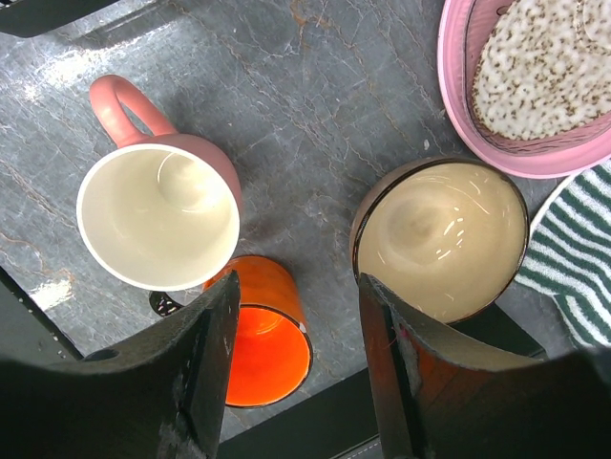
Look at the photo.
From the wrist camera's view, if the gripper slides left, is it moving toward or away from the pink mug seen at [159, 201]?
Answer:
Toward
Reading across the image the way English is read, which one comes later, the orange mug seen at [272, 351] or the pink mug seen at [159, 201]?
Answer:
The orange mug
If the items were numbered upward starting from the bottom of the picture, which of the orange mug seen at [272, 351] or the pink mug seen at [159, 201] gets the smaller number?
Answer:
The orange mug
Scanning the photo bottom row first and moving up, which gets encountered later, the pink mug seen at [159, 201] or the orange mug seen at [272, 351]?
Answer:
The pink mug
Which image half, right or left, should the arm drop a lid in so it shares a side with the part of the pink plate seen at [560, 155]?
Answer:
Right
